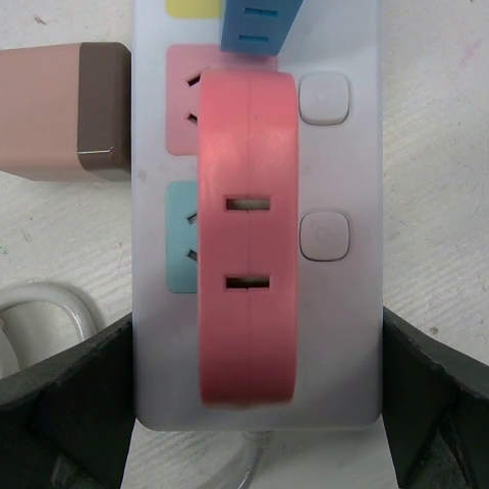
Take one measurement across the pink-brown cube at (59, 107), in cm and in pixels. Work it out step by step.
Actual span ≈ 4.1 cm
Opposite edges: (59, 45), (59, 180)
Span in pixels = 180 - 45 = 135 px
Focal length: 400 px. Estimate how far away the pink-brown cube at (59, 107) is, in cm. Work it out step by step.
Depth = focal length × actual span / span in pixels = 400 × 4.1 / 135 = 12.1 cm
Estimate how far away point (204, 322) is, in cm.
8.9
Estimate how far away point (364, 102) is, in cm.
11.6
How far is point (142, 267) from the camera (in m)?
0.113
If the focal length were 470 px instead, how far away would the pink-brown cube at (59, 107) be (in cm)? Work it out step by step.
Depth = focal length × actual span / span in pixels = 470 × 4.1 / 135 = 14.3 cm
